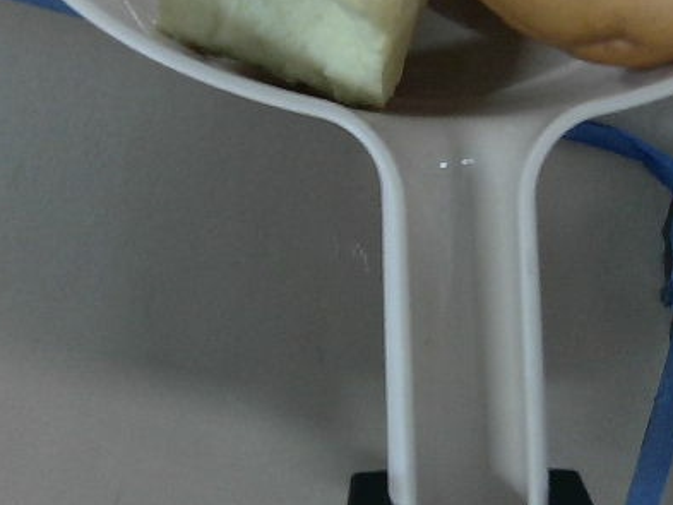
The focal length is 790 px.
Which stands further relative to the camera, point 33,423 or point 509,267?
point 33,423

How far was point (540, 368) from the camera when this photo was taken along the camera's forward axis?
147mm

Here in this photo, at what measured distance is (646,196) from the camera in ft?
0.73

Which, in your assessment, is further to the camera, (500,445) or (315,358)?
(315,358)

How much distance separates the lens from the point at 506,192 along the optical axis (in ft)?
0.50

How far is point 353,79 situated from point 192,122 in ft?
0.22

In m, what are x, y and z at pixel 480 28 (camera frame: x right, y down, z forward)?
(0.039, -0.061, 0.211)

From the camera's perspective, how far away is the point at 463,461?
0.490ft

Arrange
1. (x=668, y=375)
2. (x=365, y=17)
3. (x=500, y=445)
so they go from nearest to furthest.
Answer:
1. (x=500, y=445)
2. (x=365, y=17)
3. (x=668, y=375)

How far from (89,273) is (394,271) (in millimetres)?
119

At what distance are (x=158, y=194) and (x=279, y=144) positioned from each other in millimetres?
38

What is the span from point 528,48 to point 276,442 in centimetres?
13.3

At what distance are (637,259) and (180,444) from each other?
144 mm

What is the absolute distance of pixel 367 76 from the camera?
0.18m

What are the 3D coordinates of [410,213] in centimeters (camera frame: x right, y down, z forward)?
(1.5, -0.8, 15.6)

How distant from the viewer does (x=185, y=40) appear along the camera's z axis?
0.621 ft

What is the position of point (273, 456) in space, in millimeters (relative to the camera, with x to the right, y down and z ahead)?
(-18, 60, 238)

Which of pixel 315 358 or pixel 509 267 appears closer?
pixel 509 267

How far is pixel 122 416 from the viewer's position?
0.24 meters

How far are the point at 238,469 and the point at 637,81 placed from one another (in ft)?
0.51

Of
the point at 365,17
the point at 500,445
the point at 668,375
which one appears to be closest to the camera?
the point at 500,445

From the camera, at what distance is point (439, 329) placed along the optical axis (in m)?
0.15

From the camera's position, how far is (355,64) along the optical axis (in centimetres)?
17.8
